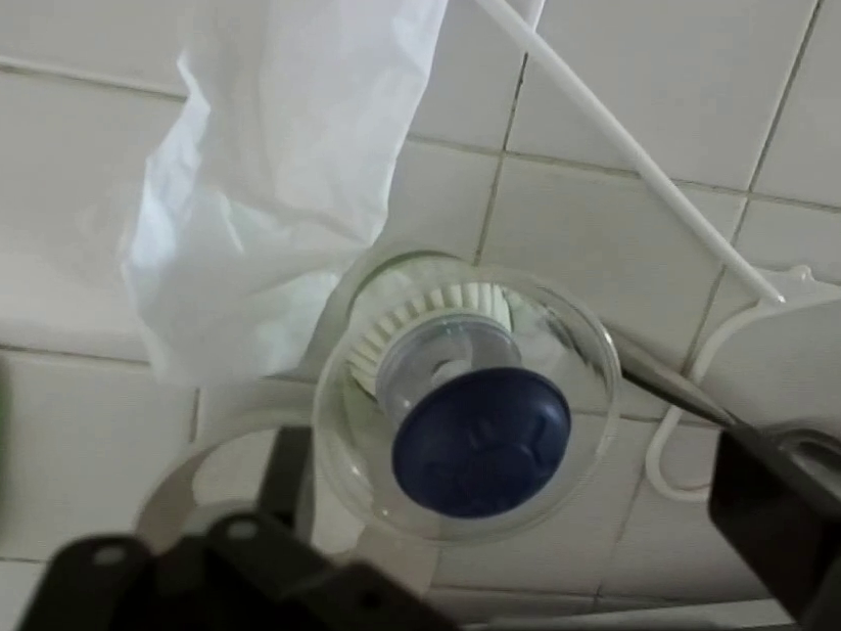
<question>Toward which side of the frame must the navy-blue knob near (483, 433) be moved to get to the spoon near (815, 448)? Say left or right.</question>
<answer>right</answer>
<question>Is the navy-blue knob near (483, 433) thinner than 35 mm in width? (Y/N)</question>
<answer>N</answer>
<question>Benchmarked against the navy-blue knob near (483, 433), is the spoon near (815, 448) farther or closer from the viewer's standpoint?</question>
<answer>farther</answer>
